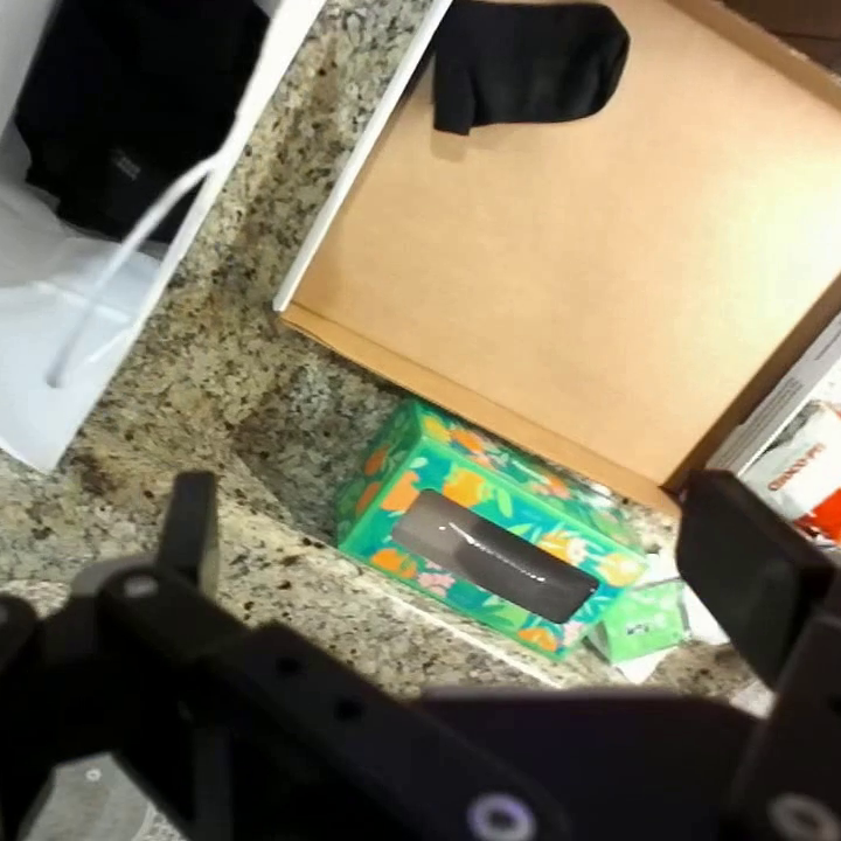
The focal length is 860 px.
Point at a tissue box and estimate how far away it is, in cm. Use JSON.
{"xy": [468, 521], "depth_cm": 67.2}
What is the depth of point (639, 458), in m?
0.746
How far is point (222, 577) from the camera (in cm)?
67.3
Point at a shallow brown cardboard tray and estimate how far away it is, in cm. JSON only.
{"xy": [609, 276], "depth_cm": 67.4}
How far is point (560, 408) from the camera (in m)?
0.725
